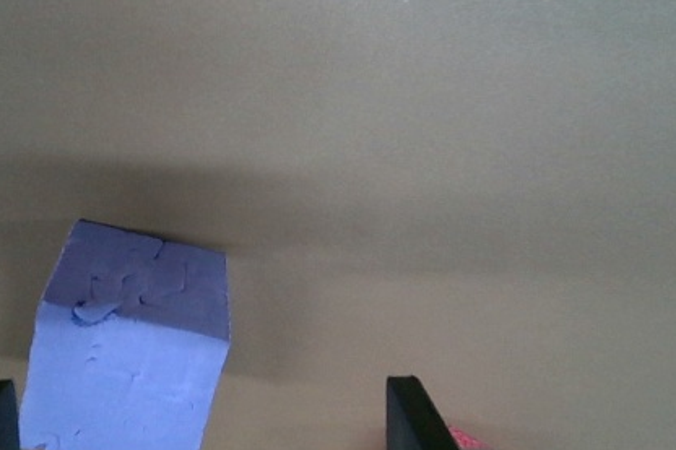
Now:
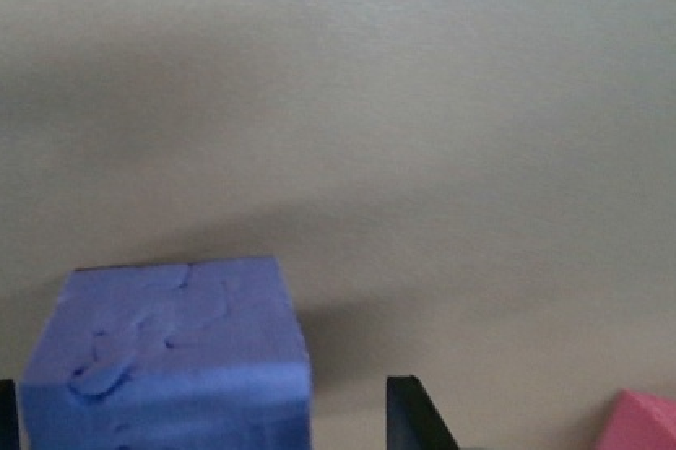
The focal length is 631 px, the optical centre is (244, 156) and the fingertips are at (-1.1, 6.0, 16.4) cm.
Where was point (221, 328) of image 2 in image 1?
[178, 300]
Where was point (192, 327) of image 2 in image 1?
[159, 292]
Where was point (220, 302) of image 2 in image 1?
[180, 279]
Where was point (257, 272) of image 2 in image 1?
[210, 263]
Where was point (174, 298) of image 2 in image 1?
[149, 265]
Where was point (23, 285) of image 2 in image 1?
[38, 217]
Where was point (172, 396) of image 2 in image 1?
[136, 337]
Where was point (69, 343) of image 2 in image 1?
[74, 279]
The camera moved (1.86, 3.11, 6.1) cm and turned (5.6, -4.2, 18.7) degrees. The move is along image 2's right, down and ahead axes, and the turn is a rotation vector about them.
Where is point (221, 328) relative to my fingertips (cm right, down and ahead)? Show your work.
Match in image 1: (178, 300)
Lens distortion: small
With the camera's turn undone = (178, 300) rotated by (-5.6, 4.2, -18.7) degrees = (284, 372)
Parallax in x = 284 - 221 = 63 px
Pixels from centre = 284 - 244 = 40 px
Depth = (focal length * move right - pixels from centre * move ahead) / parallax = (631 * 1.86 - 40 * 6.1) / 63 = (1173.66 - 244) / 63 = 929.66 / 63 = 14.8 cm
Right of the camera = (x - centre x) * depth / focal length = (221 - 244) * 14.8 / 631 = -0.5 cm
Down from the camera = (y - centre y) * depth / focal length = (328 - 156) * 14.8 / 631 = 4.0 cm
From the fingertips = (right, down, depth) - fingertips = (-0.5, 4.0, 14.8) - (-1.1, 6.0, 16.4) = (0.6, -2.0, -1.6) cm
Between the fingers? no
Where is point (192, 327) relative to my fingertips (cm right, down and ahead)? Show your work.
Match in image 1: (159, 292)
Lens distortion: small
With the camera's turn undone = (159, 292) rotated by (-5.6, 4.2, -18.7) degrees = (262, 370)
Parallax in x = 262 - 192 = 70 px
Pixels from centre = 262 - 244 = 18 px
Depth = (focal length * move right - pixels from centre * move ahead) / parallax = (631 * 1.86 - 18 * 6.1) / 70 = (1173.66 - 109.8) / 70 = 1063.86 / 70 = 15.2 cm
Right of the camera = (x - centre x) * depth / focal length = (192 - 244) * 15.2 / 631 = -1.3 cm
Down from the camera = (y - centre y) * depth / focal length = (327 - 156) * 15.2 / 631 = 4.1 cm
From the fingertips = (right, down, depth) - fingertips = (-1.3, 4.1, 15.2) - (-1.1, 6.0, 16.4) = (-0.2, -1.9, -1.2) cm
Between the fingers? no
